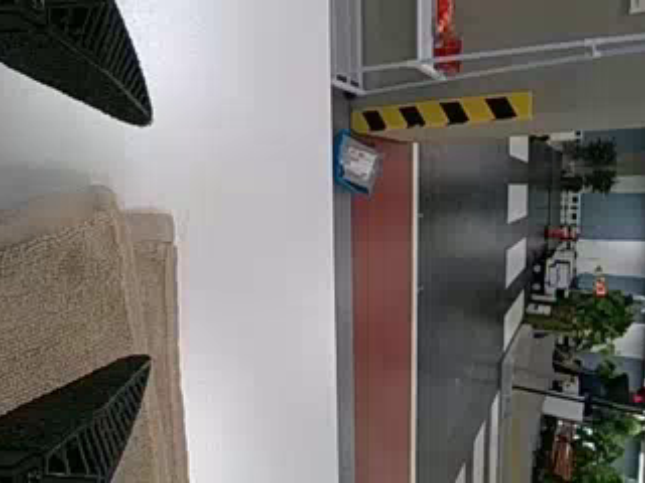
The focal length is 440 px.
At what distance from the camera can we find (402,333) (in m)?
2.86

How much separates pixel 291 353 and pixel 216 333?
95 millimetres

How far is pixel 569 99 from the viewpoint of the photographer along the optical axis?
160.1 cm

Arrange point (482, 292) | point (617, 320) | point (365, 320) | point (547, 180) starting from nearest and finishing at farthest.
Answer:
point (365, 320), point (482, 292), point (617, 320), point (547, 180)

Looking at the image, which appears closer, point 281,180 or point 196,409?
point 196,409

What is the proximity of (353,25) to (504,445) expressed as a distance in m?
6.51

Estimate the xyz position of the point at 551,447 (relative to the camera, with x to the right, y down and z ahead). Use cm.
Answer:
(557.8, 504.5, 1052.7)

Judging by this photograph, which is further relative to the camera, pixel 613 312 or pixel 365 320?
pixel 613 312

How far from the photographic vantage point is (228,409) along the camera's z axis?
1.072 feet

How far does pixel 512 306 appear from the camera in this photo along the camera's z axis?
22.271 feet

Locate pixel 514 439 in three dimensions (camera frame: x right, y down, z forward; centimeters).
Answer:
(317.2, 327.6, 713.1)

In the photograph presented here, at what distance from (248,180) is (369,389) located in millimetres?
2354

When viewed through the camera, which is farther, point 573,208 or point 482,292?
point 573,208

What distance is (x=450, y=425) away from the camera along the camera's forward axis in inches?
157.35

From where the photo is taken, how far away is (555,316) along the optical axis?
25.885 feet

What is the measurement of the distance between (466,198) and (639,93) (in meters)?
2.69

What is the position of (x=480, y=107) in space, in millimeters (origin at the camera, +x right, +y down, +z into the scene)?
(648, -550, 1776)

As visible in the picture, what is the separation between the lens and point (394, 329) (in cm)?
274.4

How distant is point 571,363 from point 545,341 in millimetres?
1880

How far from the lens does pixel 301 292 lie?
1.299 feet

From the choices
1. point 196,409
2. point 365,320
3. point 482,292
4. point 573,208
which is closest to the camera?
point 196,409

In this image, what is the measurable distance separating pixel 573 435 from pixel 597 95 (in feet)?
39.45

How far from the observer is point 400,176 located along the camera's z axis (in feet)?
8.91
